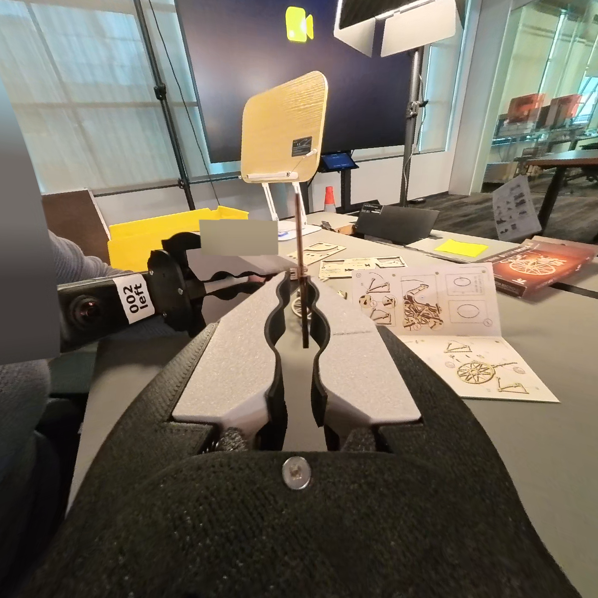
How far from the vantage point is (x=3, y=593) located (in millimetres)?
193

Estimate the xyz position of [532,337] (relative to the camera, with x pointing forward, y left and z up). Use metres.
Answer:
(0.277, -0.257, -0.042)

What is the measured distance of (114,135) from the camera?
228.1cm

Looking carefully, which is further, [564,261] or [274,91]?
[274,91]

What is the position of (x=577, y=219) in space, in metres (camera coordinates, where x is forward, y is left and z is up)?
(2.762, -3.070, 0.873)

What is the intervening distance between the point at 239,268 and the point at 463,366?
0.775ft

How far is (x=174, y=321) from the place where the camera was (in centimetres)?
22.9

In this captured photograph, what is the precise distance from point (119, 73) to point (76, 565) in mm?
3266

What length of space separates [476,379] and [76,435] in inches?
18.81

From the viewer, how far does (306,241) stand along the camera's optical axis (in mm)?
683

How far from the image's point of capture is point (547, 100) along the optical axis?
184.13 inches

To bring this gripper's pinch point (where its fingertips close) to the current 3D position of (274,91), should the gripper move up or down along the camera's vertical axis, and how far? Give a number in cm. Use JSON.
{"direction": "up", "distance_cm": 55.1}

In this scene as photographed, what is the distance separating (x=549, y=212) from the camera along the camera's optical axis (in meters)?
1.97

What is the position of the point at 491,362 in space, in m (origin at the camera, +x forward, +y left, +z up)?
(0.250, -0.192, -0.063)

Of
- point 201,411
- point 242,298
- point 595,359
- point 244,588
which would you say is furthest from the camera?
point 595,359

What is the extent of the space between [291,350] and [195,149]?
9.912ft

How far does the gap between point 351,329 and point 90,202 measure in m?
3.06

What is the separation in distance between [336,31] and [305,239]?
43.8 cm

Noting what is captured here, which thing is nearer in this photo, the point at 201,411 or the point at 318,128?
the point at 201,411

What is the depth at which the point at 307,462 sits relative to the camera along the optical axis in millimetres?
52

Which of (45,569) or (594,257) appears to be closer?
(45,569)

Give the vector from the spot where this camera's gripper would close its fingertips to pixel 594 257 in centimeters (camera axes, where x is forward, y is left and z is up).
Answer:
(27.7, -50.8, 5.8)

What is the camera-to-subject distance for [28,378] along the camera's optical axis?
8.01 inches

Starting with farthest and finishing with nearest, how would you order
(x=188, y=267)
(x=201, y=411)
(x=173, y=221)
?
1. (x=173, y=221)
2. (x=188, y=267)
3. (x=201, y=411)

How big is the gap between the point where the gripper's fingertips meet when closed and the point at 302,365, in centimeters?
14.9

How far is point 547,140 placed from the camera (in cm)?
471.7

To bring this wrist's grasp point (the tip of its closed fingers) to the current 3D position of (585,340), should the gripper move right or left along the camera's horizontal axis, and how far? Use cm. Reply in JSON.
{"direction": "right", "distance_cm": 30.3}
